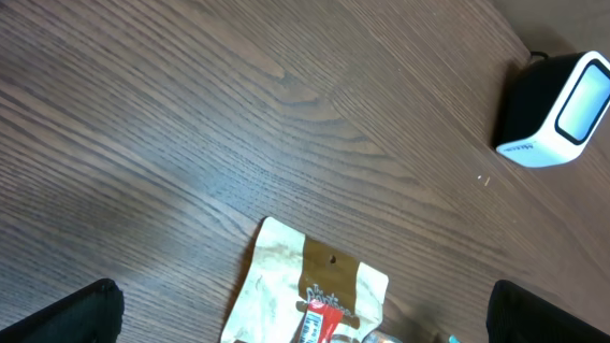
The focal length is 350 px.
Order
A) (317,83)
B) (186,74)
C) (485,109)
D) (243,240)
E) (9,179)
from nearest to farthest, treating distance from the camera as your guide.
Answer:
(9,179) < (186,74) < (243,240) < (317,83) < (485,109)

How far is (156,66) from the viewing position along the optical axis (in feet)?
0.813

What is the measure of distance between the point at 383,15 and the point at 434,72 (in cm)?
8.6

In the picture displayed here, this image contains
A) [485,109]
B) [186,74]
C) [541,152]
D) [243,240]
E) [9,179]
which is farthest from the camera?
[485,109]

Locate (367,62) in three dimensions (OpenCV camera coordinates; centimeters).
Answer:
(6.1, -10.5, 34.0)

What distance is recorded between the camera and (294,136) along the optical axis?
0.302 meters

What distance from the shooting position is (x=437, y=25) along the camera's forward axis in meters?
0.388

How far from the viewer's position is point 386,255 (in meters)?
0.353

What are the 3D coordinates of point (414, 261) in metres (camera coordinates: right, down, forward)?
(0.117, 0.097, 0.373)

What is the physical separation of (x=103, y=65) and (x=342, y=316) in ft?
0.853

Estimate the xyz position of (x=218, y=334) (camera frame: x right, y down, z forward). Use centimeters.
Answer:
(-6.8, 12.8, 27.0)

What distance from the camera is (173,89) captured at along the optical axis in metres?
0.253

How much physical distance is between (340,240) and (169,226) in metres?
0.154

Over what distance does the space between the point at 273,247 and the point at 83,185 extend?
0.468 feet

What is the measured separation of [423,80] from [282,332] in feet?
0.945

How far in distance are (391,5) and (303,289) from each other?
288mm

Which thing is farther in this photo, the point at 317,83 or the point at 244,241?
the point at 317,83

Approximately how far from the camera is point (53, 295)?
218 millimetres

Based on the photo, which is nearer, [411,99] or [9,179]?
[9,179]

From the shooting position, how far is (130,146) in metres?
0.240

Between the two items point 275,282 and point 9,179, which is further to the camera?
point 275,282

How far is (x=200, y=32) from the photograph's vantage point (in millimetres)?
262

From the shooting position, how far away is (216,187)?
269 mm
